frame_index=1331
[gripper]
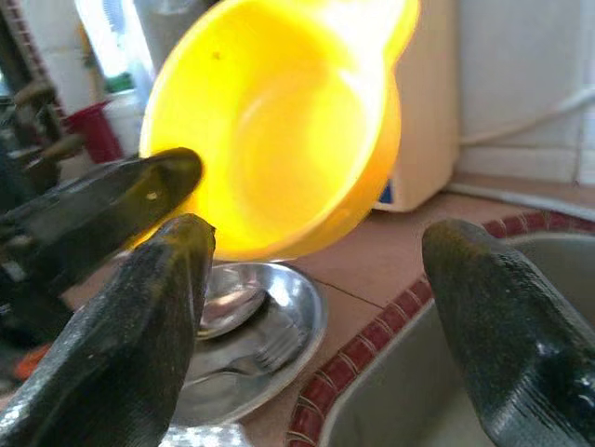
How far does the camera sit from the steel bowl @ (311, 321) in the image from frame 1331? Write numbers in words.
twenty-four centimetres
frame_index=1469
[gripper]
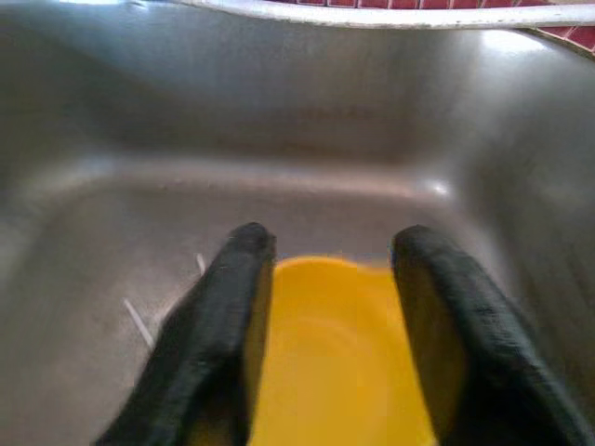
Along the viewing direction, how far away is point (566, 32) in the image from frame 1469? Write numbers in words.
twenty-one centimetres
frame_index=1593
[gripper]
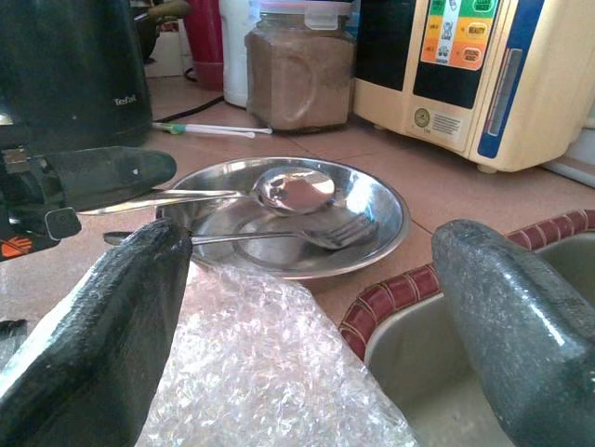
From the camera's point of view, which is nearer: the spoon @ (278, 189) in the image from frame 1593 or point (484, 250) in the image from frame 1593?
point (484, 250) in the image from frame 1593
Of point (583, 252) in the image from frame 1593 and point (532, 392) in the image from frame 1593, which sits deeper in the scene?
point (583, 252) in the image from frame 1593
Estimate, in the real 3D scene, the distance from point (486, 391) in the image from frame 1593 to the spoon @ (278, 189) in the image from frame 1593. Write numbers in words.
twenty-two centimetres
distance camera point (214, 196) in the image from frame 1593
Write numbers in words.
twenty-six centimetres
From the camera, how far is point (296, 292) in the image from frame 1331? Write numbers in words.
twenty-seven centimetres
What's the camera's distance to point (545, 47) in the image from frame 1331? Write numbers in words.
thirty-five centimetres
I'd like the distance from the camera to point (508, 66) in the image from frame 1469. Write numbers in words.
twenty-two centimetres
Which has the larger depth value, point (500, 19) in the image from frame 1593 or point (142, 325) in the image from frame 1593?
point (500, 19) in the image from frame 1593
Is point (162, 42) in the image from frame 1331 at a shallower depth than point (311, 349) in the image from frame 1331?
no
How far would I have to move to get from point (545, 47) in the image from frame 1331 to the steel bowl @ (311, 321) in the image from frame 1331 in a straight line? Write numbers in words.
thirty-four centimetres
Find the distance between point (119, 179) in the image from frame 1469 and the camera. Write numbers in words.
thirty centimetres
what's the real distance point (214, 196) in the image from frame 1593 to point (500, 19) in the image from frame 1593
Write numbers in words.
twenty-six centimetres
